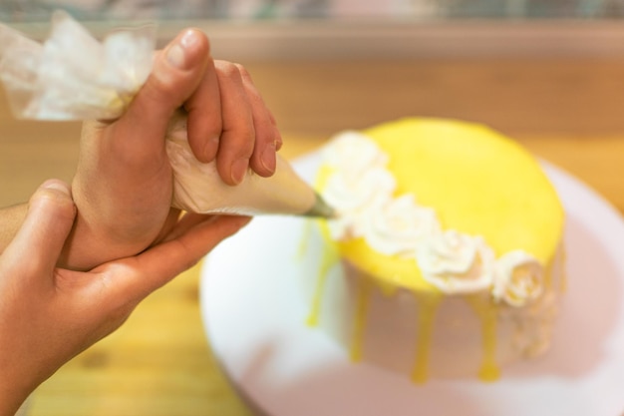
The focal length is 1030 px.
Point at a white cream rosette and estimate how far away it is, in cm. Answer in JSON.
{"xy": [456, 262], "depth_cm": 67.4}
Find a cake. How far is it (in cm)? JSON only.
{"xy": [438, 249], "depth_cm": 67.7}
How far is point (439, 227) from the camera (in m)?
0.700
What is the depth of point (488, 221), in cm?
70.9
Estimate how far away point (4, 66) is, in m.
0.492
